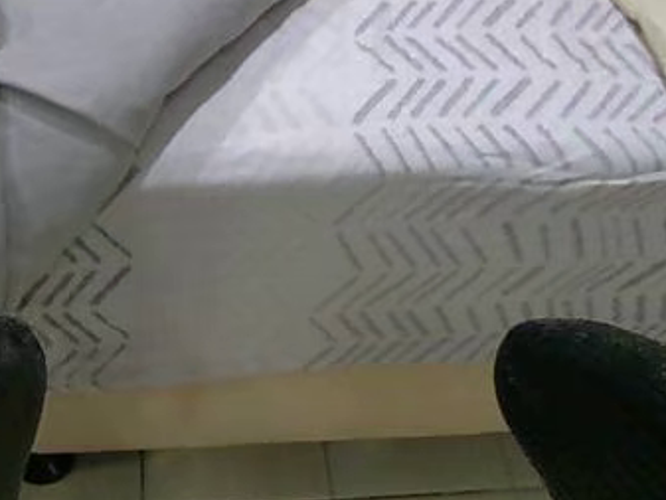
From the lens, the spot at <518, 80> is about 49.6 centimeters away.
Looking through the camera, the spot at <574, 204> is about 48.8 centimeters away.
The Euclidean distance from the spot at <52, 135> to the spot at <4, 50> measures 5.0 centimeters.
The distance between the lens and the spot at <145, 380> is 53.4 centimeters.
